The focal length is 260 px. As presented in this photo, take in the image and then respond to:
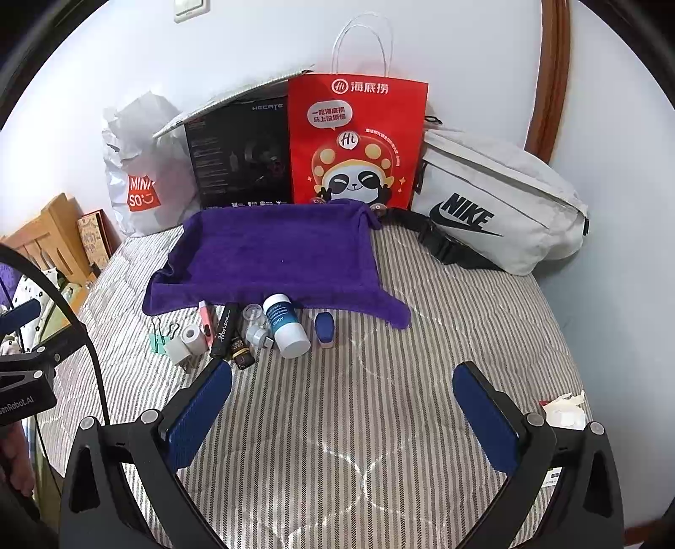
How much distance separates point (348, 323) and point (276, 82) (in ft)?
1.12

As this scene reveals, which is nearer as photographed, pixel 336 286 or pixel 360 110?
pixel 336 286

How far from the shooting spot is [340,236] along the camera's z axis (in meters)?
0.45

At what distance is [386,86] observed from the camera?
1.057 ft

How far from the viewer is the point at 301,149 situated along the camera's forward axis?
40.4cm

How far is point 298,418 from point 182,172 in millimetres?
493

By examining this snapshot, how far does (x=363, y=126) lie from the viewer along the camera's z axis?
376 mm

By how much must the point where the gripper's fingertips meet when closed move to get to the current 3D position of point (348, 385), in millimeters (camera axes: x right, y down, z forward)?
(5, 73, 145)

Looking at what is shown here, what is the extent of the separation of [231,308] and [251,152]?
0.970 feet

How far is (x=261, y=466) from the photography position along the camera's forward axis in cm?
20.5

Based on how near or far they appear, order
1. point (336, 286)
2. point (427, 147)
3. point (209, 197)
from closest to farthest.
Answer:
point (336, 286) < point (427, 147) < point (209, 197)

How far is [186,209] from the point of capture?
0.47 m

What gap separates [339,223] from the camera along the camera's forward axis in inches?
18.16

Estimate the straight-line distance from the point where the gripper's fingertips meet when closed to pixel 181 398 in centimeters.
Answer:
8.1

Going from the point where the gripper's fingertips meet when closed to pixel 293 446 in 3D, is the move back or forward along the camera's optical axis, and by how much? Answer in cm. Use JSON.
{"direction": "forward", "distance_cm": 9.4}

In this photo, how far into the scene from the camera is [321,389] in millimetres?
270

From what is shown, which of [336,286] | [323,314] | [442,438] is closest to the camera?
[442,438]

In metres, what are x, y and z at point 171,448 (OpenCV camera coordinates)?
(-0.052, 0.049, 0.054)

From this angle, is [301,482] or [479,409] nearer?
[479,409]

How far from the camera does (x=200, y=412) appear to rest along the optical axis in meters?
0.08

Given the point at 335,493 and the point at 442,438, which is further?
the point at 442,438

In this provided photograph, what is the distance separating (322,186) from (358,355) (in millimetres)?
310

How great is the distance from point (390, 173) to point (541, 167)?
0.888 ft

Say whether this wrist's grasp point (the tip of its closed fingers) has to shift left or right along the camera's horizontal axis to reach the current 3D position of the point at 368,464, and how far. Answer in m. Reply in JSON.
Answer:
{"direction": "right", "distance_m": 0.024}

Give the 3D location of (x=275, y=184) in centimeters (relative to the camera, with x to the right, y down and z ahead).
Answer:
(-13.3, -20.0, 46.8)

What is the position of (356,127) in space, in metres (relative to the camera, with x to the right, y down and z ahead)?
(0.023, -0.267, 0.377)

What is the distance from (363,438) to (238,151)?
19.50 inches
